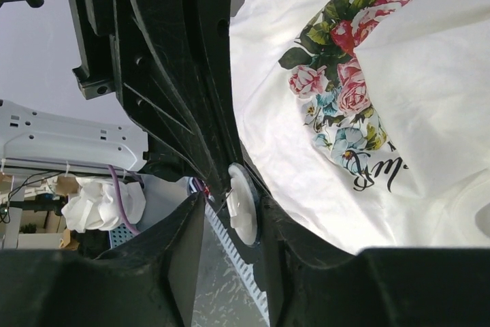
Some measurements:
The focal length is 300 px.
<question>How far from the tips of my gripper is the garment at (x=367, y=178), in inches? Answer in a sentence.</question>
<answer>The gap from the gripper tips to the garment at (x=367, y=178) is around 7.8 in.</answer>
